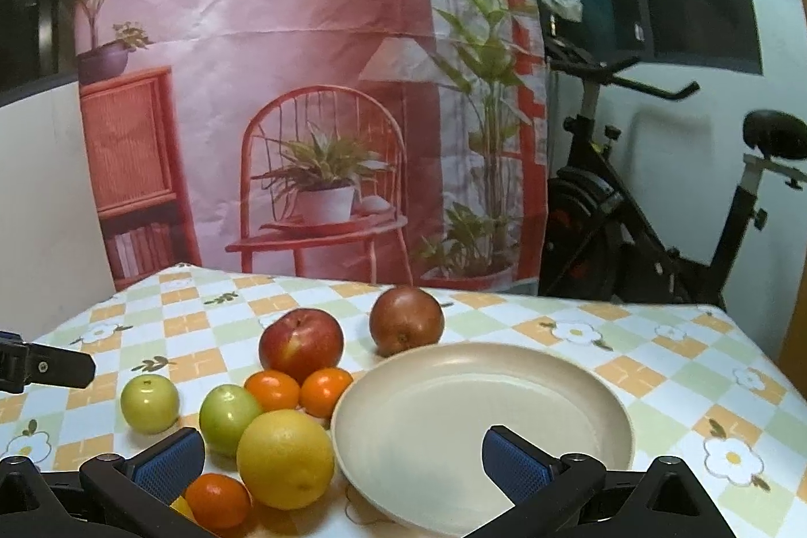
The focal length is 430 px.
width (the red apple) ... 6.8 cm
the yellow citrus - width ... 5.3 cm
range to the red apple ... 31.9 cm
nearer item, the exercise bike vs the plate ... the plate
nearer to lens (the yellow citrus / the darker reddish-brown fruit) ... the yellow citrus
